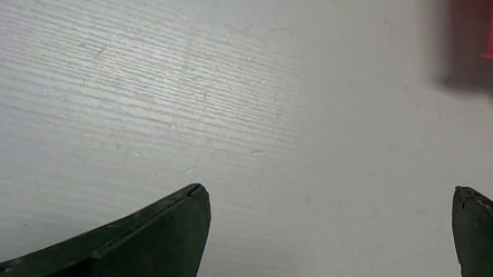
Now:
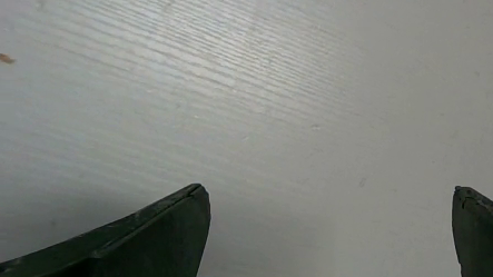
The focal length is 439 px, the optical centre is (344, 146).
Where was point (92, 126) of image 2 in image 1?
[33, 175]
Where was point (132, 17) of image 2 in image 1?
[65, 67]
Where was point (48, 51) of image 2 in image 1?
out of view
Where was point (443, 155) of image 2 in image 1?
[384, 166]
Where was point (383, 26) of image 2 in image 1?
[311, 52]
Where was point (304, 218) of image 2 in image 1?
[254, 241]
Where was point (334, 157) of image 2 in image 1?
[278, 179]
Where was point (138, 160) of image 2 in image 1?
[82, 203]
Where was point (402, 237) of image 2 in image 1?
[353, 248]
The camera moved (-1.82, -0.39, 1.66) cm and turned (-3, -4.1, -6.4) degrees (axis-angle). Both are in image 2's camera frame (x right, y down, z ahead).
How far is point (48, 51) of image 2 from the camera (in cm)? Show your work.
Same point in image 1: out of view, so can't triangulate
Estimated depth ≈ 20.5 cm
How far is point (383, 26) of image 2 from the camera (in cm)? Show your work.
Same point in image 1: (311, 52)
Lens distortion: small
Without the rotation = (311, 52) rotated by (3, 4.1, 6.4) degrees = (354, 27)
Disparity in x = 354 − 383 = -29 px
Pixels from centre = 354 − 344 = 10 px
Depth = (focal length × move right − pixels from centre × move ahead) ÷ disparity = (439 × (-1.82) − 10 × 1.66) ÷ (-29) = (-798.98 − 16.6) ÷ (-29) = -815.58 ÷ (-29) = 28.1 cm
